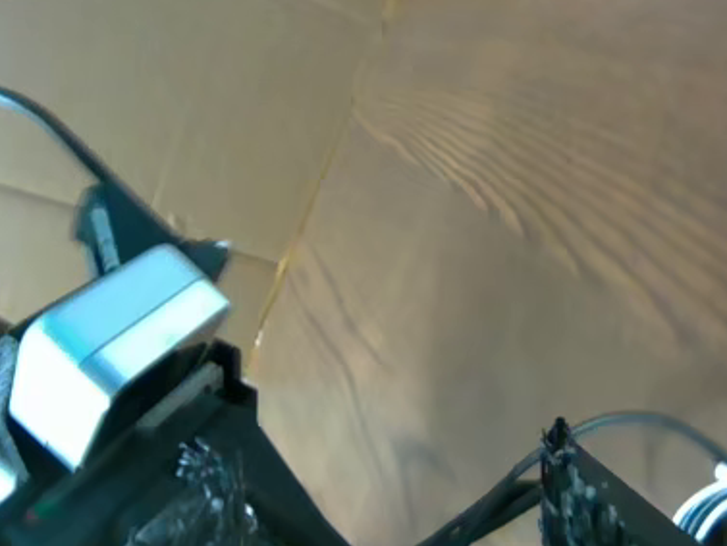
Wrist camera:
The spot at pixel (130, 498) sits 171 mm from the camera.
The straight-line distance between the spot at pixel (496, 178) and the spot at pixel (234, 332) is 619 mm.
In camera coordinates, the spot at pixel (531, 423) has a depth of 415 mm.
